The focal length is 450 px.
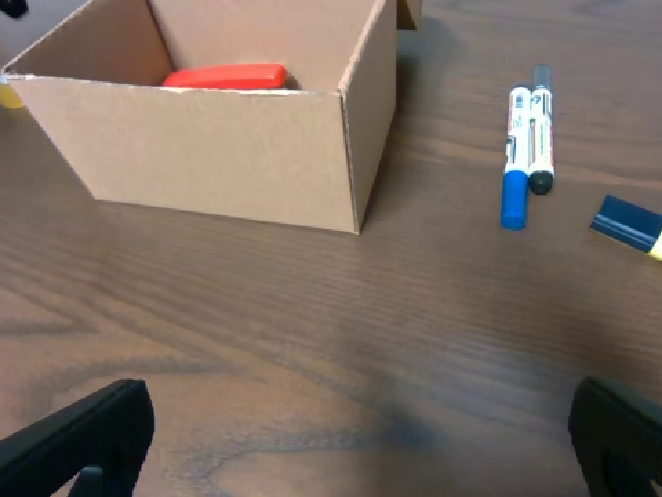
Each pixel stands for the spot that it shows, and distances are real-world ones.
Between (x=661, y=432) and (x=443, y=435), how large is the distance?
0.142 metres

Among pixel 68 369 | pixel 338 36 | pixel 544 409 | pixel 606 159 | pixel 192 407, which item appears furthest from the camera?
pixel 338 36

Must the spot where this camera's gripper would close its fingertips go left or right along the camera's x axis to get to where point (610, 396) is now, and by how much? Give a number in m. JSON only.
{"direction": "right", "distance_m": 0.046}

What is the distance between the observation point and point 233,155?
247 millimetres

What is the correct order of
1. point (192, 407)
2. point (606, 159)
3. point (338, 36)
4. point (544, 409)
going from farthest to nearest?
point (338, 36) > point (606, 159) > point (192, 407) > point (544, 409)

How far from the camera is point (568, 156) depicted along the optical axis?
0.298 metres

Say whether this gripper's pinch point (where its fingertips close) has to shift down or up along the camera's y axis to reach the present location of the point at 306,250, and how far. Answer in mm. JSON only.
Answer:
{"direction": "up", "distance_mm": 33}

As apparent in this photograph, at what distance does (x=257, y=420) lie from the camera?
21.2cm

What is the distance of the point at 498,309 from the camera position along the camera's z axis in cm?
23.3

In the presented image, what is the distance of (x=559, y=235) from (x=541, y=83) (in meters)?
0.145

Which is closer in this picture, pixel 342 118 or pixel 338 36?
pixel 342 118

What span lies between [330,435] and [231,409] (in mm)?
50

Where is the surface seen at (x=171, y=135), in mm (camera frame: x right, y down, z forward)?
(-86, -61, 247)

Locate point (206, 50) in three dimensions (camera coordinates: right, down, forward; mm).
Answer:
(-98, -156, 355)

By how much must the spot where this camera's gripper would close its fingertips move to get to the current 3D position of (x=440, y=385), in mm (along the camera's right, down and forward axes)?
(47, 31, 117)

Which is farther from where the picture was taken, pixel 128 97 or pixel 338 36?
pixel 338 36

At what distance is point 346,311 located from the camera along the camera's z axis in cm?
24.3

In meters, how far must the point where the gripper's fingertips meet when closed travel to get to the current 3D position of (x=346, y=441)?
0.119

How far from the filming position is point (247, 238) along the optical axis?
28.5 cm

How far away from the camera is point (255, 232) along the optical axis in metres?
0.287

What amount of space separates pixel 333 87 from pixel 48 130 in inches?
7.71

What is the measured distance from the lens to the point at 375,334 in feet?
0.762

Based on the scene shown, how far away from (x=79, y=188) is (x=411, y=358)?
0.268 meters

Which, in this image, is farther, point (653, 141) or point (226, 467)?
point (653, 141)

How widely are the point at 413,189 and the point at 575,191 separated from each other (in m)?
0.104

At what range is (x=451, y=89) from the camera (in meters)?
0.362

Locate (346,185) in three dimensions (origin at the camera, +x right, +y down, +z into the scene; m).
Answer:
(0.009, -0.034, 0.243)
